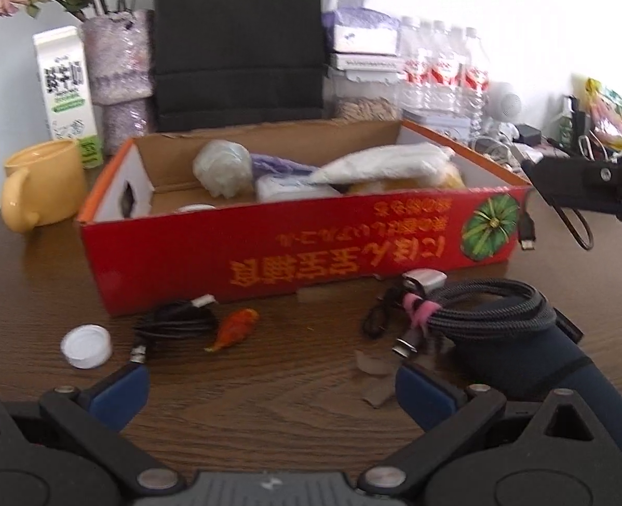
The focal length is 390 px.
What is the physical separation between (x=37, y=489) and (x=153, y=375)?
0.159 meters

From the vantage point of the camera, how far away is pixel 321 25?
49.0 centimetres

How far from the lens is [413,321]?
0.743ft

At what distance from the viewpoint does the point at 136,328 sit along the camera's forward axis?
200 millimetres

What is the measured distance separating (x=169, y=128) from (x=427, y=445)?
1.937 ft

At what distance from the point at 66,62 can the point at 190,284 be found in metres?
0.455

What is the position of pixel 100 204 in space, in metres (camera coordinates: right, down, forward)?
(-0.139, -0.034, 0.231)

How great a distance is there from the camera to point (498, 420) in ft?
0.265

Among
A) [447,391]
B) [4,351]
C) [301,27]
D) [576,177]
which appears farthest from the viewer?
[301,27]

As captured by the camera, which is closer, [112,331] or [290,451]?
[290,451]

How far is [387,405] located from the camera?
184mm

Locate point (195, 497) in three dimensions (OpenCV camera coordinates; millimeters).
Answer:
(-17, 38, 50)

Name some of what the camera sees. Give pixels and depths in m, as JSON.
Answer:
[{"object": "wooden table", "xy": [275, 406], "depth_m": 0.181}, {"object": "red cardboard box", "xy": [307, 240], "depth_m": 0.238}, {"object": "dark pouch", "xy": [555, 380], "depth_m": 0.156}]

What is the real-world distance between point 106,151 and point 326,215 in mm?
509

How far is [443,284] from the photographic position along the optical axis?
0.260m

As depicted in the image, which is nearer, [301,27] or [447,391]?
[447,391]

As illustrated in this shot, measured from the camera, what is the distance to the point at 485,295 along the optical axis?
26.3cm

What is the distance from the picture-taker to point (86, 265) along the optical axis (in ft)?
0.938
